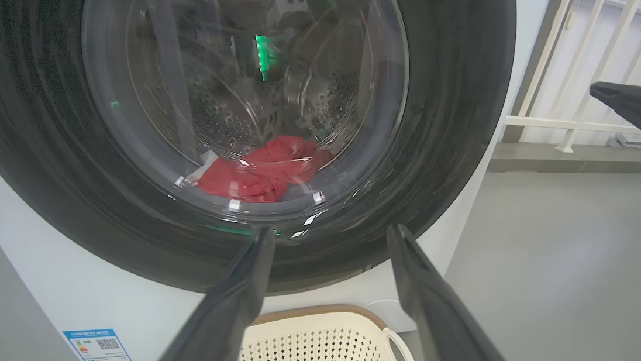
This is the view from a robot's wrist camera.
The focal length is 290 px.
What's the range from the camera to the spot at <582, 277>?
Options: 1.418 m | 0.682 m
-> 0.682 m
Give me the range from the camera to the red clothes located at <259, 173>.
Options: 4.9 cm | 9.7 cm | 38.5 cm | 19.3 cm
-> 38.5 cm
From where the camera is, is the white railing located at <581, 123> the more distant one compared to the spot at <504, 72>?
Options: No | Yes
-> Yes
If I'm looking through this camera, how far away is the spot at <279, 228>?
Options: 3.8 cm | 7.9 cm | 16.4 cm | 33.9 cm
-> 33.9 cm
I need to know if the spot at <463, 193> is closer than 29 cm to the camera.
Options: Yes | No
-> No
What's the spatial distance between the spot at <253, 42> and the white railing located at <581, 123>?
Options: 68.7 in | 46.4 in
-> 68.7 in
